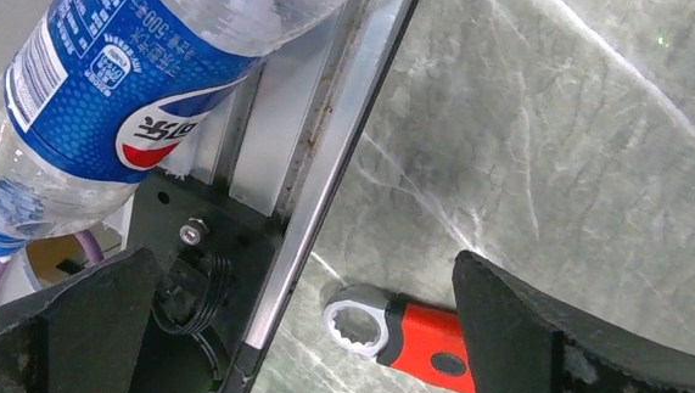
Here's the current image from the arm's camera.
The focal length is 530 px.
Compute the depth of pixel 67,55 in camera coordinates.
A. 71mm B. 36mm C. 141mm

C.

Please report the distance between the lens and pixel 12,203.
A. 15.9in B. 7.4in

B.

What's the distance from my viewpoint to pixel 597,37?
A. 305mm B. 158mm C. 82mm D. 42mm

B.

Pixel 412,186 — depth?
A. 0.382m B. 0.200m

B.

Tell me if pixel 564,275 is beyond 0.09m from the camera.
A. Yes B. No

A.

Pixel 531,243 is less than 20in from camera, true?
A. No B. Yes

B.

